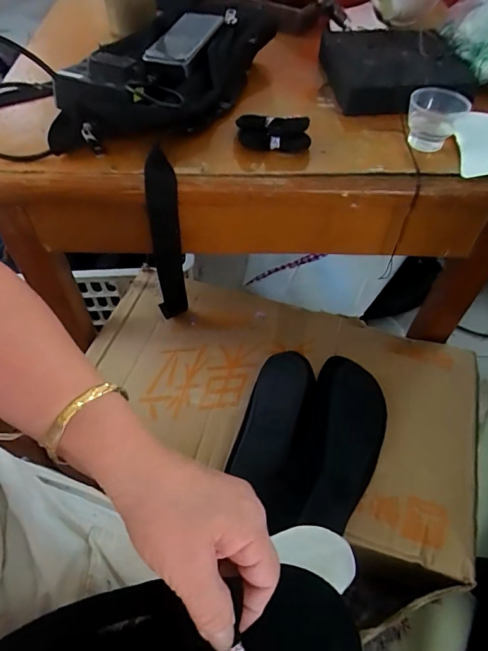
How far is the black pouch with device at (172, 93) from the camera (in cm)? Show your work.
Edge pixels: (55, 76), (270, 40)
True size ≈ 23.7 cm
Size in pixels = √((270 − 55)² + (76 − 40)²) = 218 px
Focal length ≈ 440 px
Depth = focal length × true size / size in pixels = 440 × 23.7 / 218 = 47.8 cm
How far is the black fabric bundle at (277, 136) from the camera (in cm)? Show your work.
Edge pixels: (237, 135), (310, 138)
True size ≈ 7.5 cm
Size in pixels = √((310 − 237)² + (138 − 135)²) = 73 px
Depth = focal length × true size / size in pixels = 440 × 7.5 / 73 = 45.2 cm
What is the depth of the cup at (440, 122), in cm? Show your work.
Edge pixels: (433, 87), (433, 152)
True size ≈ 6.8 cm
Size in pixels = 152 − 87 = 65 px
Depth = focal length × true size / size in pixels = 440 × 6.8 / 65 = 46.0 cm
